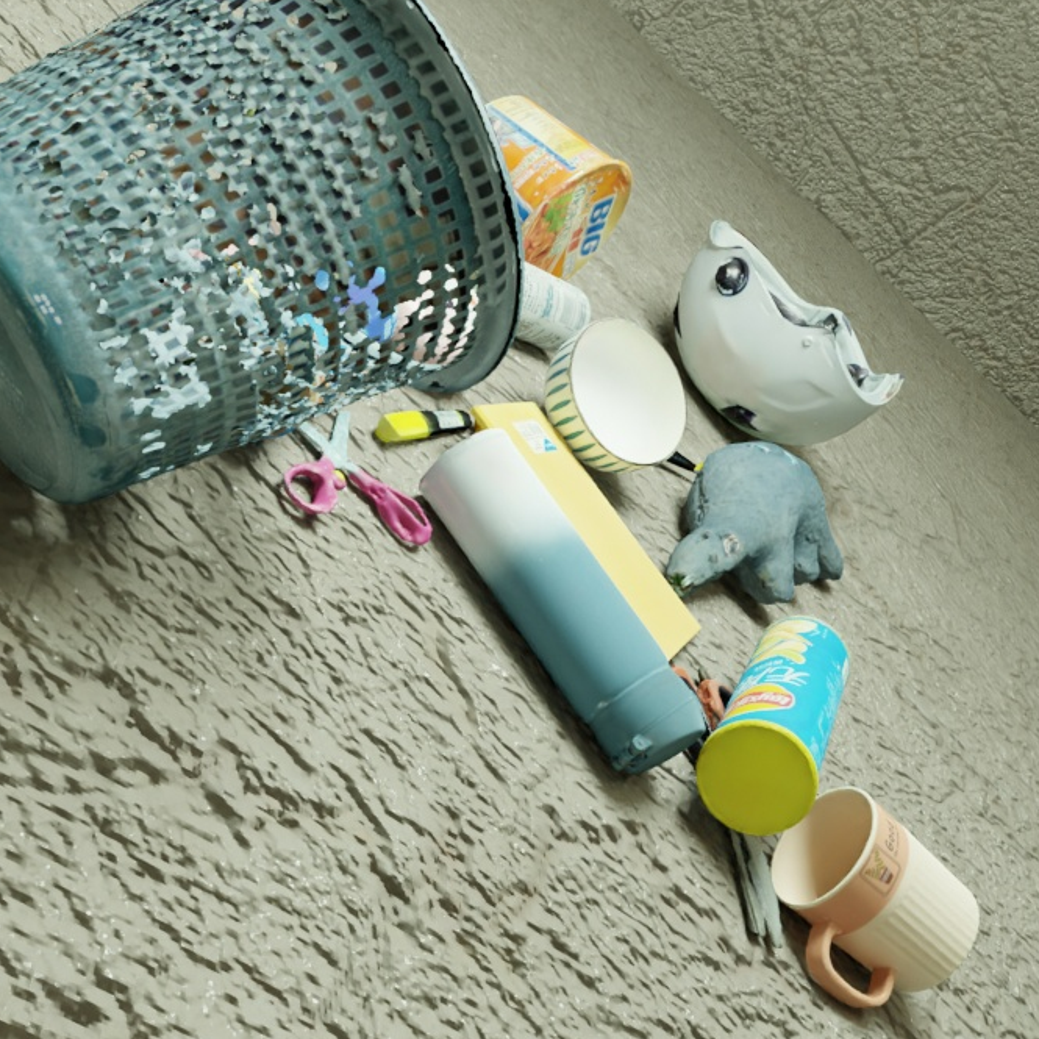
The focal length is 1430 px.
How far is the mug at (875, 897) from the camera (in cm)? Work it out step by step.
Edges: (786, 830), (940, 983)
Real size ~ 13.2 cm
Size in the image = sqrt((940 - 786)**2 + (983 - 830)**2) = 217 px
Distance from the camera = focal length * real size / size in the image = 1430 * 13.2 / 217 = 87.0 cm
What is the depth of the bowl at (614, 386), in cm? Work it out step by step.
Edges: (614, 317), (614, 472)
Real size ~ 11.7 cm
Size in the image = 472 - 317 = 155 px
Distance from the camera = focal length * real size / size in the image = 1430 * 11.7 / 155 = 107.9 cm
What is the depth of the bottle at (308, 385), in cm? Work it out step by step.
Edges: (225, 312), (412, 312)
Real size ~ 10.8 cm
Size in the image = 412 - 225 = 187 px
Distance from the camera = focal length * real size / size in the image = 1430 * 10.8 / 187 = 82.6 cm
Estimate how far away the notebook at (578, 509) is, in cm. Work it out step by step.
Edges: (494, 404), (690, 641)
Real size ~ 20.9 cm
Size in the image = sqrt((690 - 494)**2 + (641 - 404)**2) = 308 px
Distance from the camera = focal length * real size / size in the image = 1430 * 20.9 / 308 = 97.0 cm
